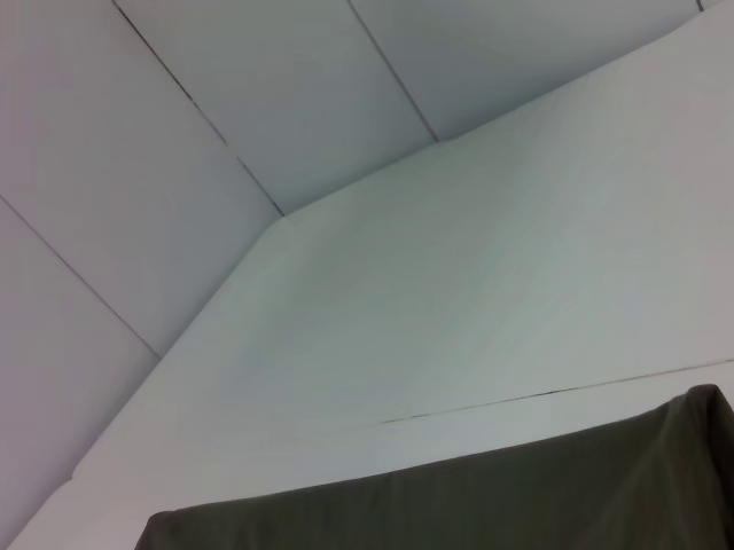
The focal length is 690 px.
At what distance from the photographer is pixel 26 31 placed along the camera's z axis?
3.414ft

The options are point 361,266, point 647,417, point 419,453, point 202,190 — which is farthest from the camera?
point 202,190

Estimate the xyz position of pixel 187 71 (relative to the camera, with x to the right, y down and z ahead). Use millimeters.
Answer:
(-323, -361, 1219)

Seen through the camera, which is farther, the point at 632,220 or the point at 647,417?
the point at 632,220

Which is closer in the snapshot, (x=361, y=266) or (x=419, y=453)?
(x=419, y=453)

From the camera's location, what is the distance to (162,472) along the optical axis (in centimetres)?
74.9

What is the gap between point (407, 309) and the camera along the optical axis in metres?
0.70

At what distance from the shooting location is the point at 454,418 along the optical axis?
0.51 m

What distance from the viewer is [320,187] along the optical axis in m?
1.26

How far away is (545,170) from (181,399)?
52.3cm

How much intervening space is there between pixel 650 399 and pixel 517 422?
3.51 inches

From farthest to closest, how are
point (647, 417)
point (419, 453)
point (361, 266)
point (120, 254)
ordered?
point (120, 254), point (361, 266), point (419, 453), point (647, 417)

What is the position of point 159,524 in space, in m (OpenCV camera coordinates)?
(-0.194, 0.225, 0.639)

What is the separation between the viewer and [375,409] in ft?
1.92

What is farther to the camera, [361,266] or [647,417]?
[361,266]

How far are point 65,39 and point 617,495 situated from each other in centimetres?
106.3

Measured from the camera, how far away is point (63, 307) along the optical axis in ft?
3.25

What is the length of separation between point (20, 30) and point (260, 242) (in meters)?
0.50

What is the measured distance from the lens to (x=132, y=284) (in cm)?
108.4

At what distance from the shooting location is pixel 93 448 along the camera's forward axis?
940 mm

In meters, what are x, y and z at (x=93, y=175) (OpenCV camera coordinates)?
(-0.428, -0.157, 1.073)

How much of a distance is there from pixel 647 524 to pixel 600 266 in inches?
9.99

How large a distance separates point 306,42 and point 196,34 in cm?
20.8
